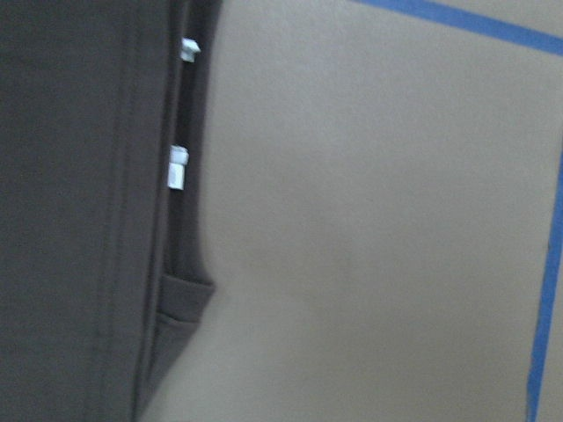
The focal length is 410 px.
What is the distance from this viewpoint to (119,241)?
0.181 meters

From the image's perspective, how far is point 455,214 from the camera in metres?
0.222

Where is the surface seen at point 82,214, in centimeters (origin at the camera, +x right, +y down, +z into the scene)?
(-8.8, 0.2, 17.9)

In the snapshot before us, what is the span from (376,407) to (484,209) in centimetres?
12.2

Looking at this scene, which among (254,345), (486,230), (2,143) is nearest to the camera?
(2,143)

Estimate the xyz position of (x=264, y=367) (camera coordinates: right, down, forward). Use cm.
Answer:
(-0.9, 7.9, 20.3)

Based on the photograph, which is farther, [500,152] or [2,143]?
[500,152]

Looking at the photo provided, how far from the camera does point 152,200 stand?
7.22 inches

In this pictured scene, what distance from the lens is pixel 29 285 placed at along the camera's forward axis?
175mm

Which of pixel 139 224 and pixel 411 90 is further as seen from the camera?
pixel 411 90

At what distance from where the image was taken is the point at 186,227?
0.625 ft

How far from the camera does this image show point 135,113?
18.1 centimetres

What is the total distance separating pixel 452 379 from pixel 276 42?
0.663 feet

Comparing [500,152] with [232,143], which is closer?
[232,143]

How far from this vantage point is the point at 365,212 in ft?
0.692

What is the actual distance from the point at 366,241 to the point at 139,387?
5.08 inches

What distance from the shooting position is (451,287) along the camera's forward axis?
0.223 meters

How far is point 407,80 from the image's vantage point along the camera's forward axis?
0.213 metres

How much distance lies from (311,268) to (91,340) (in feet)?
0.351

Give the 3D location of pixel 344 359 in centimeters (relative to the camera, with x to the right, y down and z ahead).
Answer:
(3.2, 7.8, 21.1)

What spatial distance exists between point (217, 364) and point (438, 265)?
127 mm

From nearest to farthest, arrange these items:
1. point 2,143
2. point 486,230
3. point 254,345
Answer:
point 2,143 < point 254,345 < point 486,230

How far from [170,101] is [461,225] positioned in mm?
164
